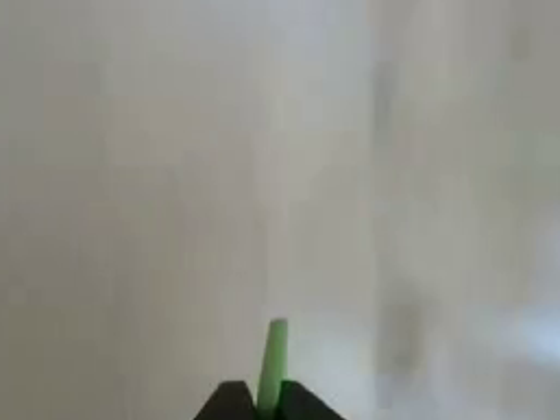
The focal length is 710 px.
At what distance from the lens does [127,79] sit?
14.6 cm

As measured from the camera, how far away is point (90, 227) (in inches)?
5.55

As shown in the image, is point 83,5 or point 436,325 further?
point 436,325

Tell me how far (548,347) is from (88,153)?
25.1cm

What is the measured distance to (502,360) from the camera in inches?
11.40

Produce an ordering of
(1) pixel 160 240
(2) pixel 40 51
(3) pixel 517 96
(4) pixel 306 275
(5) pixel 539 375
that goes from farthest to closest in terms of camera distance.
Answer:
(5) pixel 539 375, (3) pixel 517 96, (4) pixel 306 275, (1) pixel 160 240, (2) pixel 40 51

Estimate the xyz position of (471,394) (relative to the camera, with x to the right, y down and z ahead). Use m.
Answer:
(0.072, 0.070, 0.271)

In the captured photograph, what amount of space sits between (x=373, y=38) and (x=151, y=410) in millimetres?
121

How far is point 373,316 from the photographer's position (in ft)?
0.718

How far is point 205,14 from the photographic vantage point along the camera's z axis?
0.162 m

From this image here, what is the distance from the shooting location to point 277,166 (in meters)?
0.182

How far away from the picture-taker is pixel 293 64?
0.185 meters

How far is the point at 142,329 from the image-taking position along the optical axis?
0.152 meters

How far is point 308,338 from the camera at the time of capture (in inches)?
7.70

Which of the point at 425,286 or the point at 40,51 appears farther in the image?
the point at 425,286

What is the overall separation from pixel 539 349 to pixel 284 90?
0.194 m

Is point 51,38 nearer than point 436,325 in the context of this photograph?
Yes

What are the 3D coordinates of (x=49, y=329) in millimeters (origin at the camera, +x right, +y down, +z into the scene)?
(-46, 24, 134)

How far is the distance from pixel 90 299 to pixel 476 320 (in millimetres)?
170

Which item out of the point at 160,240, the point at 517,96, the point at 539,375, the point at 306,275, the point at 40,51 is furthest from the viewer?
the point at 539,375

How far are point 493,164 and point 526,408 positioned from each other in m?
0.113

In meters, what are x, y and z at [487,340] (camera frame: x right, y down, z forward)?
(0.078, 0.050, 0.277)

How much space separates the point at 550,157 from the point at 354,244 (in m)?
0.134
